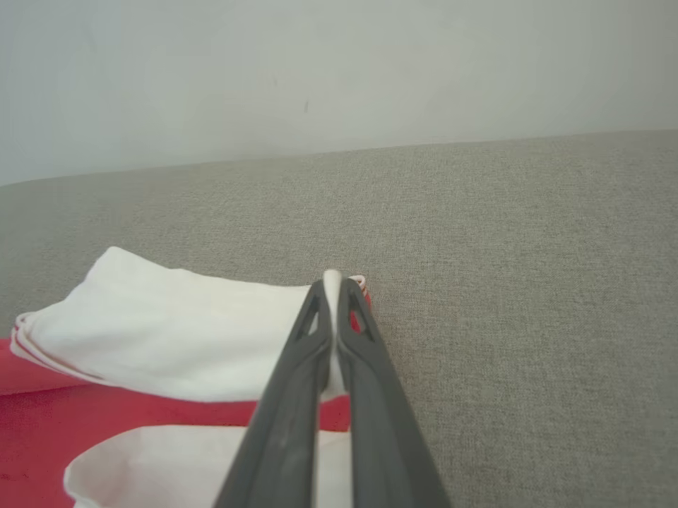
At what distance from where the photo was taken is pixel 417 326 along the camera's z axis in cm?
18.1

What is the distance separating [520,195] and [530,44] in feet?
0.769

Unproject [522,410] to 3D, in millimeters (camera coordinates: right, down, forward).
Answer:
(80, 68, 142)

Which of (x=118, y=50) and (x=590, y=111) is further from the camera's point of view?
(x=118, y=50)

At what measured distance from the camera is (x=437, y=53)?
0.400 meters

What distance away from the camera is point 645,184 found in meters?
0.235

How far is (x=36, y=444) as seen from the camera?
177 millimetres

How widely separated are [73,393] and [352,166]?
0.271 metres

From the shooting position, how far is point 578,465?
0.406 ft

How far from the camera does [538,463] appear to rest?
5.00 inches

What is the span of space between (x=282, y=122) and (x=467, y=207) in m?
0.333

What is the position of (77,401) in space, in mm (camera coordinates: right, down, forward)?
(-150, 84, 192)

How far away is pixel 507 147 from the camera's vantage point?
12.33 inches

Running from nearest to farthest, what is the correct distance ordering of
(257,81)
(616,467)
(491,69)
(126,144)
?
(616,467), (491,69), (257,81), (126,144)

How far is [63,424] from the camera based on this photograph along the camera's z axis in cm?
18.4

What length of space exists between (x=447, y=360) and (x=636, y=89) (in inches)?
16.50

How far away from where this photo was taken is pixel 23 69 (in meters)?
0.517

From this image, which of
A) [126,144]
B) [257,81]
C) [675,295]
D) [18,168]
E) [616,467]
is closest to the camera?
[616,467]

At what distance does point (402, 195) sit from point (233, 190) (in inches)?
6.37

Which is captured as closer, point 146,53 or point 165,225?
point 165,225

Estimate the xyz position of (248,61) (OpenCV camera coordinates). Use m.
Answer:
(-0.112, -0.240, 0.450)

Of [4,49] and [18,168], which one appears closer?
[4,49]

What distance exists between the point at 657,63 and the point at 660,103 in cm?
4.6
